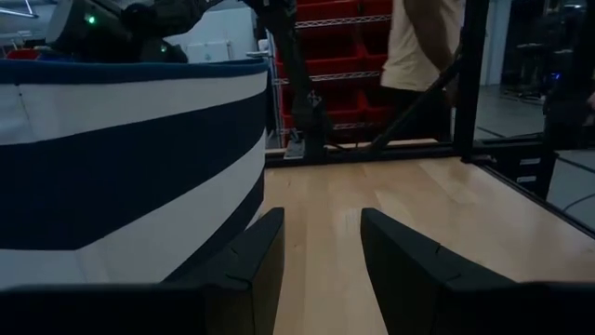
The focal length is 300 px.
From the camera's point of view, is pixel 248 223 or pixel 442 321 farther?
pixel 248 223

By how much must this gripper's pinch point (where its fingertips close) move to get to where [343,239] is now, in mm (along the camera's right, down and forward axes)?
(53, 81, 329)

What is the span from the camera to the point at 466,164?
69.7 cm

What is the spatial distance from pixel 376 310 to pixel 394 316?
256mm

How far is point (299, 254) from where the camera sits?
0.412 meters

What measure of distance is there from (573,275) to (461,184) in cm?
27.4

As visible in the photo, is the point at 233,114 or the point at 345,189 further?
the point at 345,189

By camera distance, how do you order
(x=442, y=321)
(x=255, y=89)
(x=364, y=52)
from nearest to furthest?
(x=442, y=321) < (x=255, y=89) < (x=364, y=52)

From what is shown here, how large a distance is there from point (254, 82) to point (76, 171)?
22.2cm

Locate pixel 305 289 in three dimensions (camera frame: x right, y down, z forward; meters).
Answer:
(0.006, 0.137, 0.345)

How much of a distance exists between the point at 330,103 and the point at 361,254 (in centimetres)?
179.4

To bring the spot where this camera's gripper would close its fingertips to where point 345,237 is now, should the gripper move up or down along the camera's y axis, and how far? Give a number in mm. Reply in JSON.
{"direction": "down", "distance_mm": 80}

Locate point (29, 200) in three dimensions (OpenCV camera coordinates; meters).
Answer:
(-0.146, 0.016, 0.160)

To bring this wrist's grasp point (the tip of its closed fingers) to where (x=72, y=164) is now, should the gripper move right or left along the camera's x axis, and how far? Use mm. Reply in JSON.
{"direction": "left", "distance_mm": 135}

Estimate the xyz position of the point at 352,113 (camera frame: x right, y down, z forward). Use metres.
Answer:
(0.352, -0.383, 2.005)

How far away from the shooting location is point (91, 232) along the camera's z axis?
18.1 centimetres

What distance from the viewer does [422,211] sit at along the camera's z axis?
0.499 meters

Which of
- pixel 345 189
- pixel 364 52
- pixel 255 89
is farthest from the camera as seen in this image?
pixel 364 52

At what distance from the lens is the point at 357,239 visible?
0.436 metres

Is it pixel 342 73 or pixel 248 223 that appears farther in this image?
pixel 342 73

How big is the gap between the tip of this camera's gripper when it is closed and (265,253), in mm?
43

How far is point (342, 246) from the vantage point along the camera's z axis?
42.3 centimetres

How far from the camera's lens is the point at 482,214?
1.554 feet

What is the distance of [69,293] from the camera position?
3.5 centimetres

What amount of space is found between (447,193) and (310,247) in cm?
29.9

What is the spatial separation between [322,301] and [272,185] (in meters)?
0.366

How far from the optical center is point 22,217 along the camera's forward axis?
16.5cm
